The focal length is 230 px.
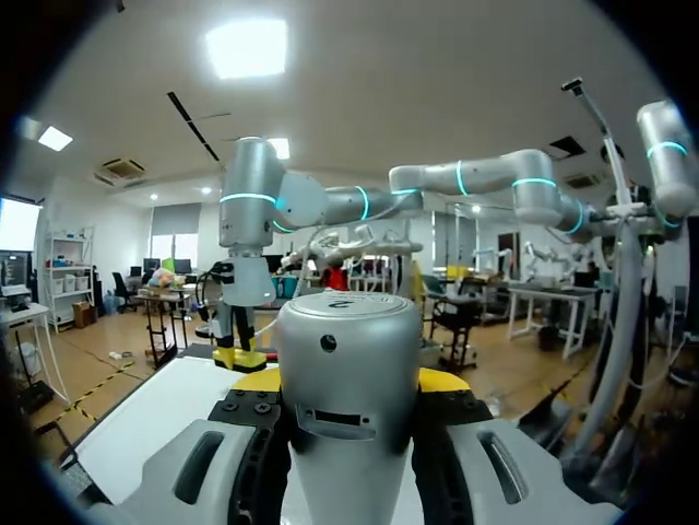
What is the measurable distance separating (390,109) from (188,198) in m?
4.370

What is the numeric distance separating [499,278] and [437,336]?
2.159 metres

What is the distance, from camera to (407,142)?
8.786 ft

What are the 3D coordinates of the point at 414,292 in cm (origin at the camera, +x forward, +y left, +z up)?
(236.0, -62.2, -23.1)

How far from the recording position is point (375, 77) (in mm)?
1492

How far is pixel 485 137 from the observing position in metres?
2.208

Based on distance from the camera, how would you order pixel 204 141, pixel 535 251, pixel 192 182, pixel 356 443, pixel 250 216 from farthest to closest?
pixel 192 182 → pixel 535 251 → pixel 204 141 → pixel 250 216 → pixel 356 443

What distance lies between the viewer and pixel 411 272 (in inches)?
88.83

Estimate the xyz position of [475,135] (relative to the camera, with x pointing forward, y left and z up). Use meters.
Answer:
(2.213, -1.489, 1.669)

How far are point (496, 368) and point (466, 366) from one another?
0.338 m

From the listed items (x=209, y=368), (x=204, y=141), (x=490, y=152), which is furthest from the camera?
(x=490, y=152)

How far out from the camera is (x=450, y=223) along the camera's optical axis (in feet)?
15.296

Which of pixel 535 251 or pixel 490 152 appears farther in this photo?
pixel 535 251

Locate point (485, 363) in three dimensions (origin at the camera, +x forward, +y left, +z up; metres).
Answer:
(2.060, -1.404, -1.002)

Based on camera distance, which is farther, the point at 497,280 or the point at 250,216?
the point at 497,280

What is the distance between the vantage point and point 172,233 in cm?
393.7

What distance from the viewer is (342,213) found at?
1.804 feet

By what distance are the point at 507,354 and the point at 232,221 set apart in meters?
2.962

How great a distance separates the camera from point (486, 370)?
1918 mm

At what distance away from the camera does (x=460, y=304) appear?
6.396 ft

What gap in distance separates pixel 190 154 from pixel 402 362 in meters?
3.806

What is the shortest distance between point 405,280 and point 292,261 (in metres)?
1.153

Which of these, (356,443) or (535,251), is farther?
(535,251)
